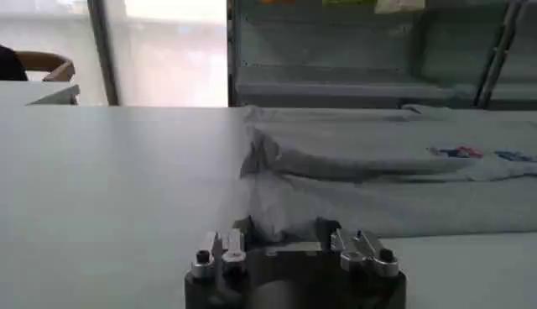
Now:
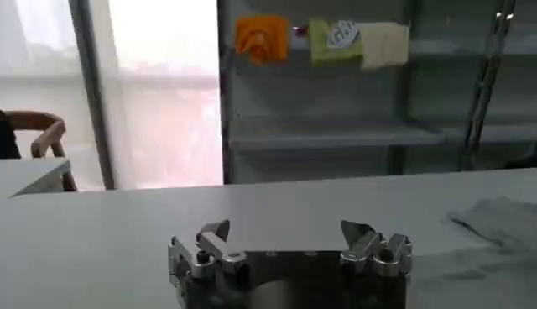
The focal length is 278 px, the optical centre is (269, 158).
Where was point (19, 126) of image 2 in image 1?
[30, 66]
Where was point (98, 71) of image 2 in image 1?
[105, 14]
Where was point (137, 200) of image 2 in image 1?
[142, 113]
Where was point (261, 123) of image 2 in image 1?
[268, 72]
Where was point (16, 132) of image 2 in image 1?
[27, 72]
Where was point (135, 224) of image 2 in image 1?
[140, 128]
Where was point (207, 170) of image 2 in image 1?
hidden
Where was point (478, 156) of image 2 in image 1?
hidden
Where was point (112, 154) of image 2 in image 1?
[121, 102]
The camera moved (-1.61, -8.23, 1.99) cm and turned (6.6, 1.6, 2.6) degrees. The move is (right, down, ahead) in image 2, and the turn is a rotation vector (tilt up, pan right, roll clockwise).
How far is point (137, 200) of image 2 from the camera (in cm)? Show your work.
Same point in image 1: (142, 113)
Lens distortion: small
Corrected for the turn = (142, 113) rotated by (-6.6, -1.6, -2.6) degrees = (133, 151)
Disparity in y = 151 − 200 = -49 px
Pixels from centre = 151 − 158 = -7 px
Depth = (focal length × move down − pixels from centre × move ahead) / disparity = (278 × (-8.23) − (-7) × 1.99) / (-49) = (-2287.94 − (-13.93)) / (-49) = -2274.01 / (-49) = 46.4 cm
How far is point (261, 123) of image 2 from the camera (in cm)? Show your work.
Same point in image 1: (268, 72)
Lens distortion: small
Corrected for the turn = (268, 72) rotated by (-6.6, -1.6, -2.6) degrees = (257, 106)
Disparity in y = 106 − 123 = -17 px
Pixels from centre = 106 − 158 = -52 px
Depth = (focal length × move down − pixels from centre × move ahead) / disparity = (278 × (-8.23) − (-52) × 1.99) / (-17) = (-2287.94 − (-103.48)) / (-17) = -2184.46 / (-17) = 128.5 cm
